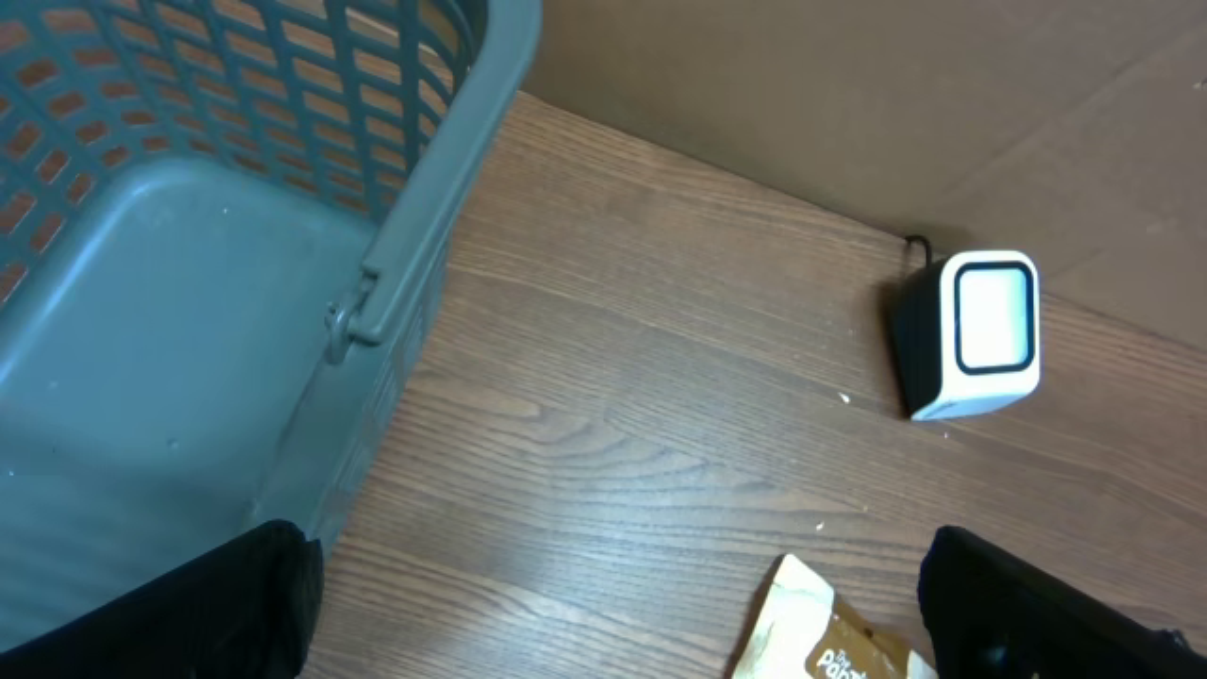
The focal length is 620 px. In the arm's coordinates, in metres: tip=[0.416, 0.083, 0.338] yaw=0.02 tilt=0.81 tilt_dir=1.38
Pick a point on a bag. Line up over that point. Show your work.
Bag: at (819, 632)
Where the gripper would land: (495, 551)
Gap right in the picture ≈ 0.236 m
Gap up in the picture ≈ -0.055 m
Picture right, in the arm's axes = (cos(yaw), sin(yaw)) = (cos(0.02), sin(0.02)) = (1.000, 0.020)
Picture up, in the arm's axes = (-sin(yaw), cos(yaw)) = (-0.020, 1.000)
Move = gap right * picture right + gap up * picture up = 0.236 * (1.000, 0.020) + (-0.055) * (-0.020, 1.000) = (0.237, -0.050) m
Target = tip + move = (0.416, 0.083) + (0.237, -0.050) = (0.653, 0.033) m
Length of the move = sqrt(0.237^2 + (-0.050)^2) = 0.242 m
Lined up already (within 0.02 m)? 0.242 >= 0.02, so no
